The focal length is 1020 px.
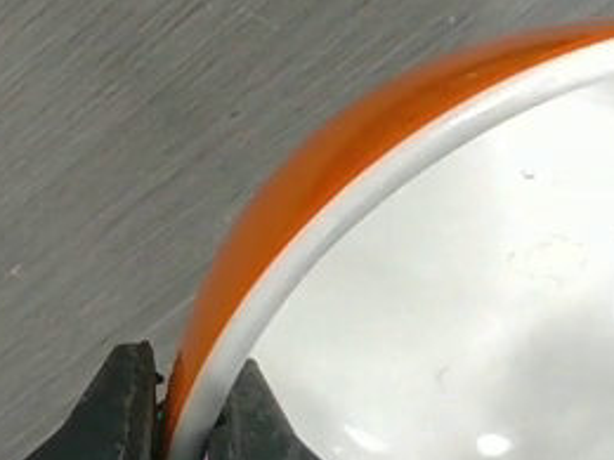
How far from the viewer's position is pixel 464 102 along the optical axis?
4.10 inches

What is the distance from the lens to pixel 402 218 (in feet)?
0.526

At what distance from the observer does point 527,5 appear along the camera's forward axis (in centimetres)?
39.8

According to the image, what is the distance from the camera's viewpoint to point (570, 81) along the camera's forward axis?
106 mm

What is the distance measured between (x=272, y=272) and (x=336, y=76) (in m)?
0.304

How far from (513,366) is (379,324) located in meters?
0.027

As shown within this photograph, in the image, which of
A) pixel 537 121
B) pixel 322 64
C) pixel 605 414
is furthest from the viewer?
pixel 322 64

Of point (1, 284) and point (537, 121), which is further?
point (1, 284)

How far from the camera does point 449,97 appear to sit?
109 mm

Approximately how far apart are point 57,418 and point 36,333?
4.1 centimetres

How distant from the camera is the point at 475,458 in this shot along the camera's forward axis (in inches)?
7.11

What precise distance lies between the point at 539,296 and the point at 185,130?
0.250 m

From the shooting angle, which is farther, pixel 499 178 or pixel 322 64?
pixel 322 64

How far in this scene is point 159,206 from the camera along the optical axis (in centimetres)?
41.2

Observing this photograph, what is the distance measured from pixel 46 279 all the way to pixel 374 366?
0.276 meters

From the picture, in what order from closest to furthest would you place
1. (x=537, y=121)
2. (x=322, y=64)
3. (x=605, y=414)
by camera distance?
(x=537, y=121) < (x=605, y=414) < (x=322, y=64)

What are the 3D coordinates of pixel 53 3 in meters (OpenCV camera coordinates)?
(-0.099, -0.088, 0.388)

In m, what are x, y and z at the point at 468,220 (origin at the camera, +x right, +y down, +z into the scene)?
(0.025, -0.001, 0.165)

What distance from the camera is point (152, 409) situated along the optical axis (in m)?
0.114

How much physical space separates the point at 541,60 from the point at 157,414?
5.6 cm

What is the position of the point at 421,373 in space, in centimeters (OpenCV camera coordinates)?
(1.9, 2.4, 17.5)

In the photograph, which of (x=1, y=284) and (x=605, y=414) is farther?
(x=1, y=284)

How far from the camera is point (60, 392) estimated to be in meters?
0.433
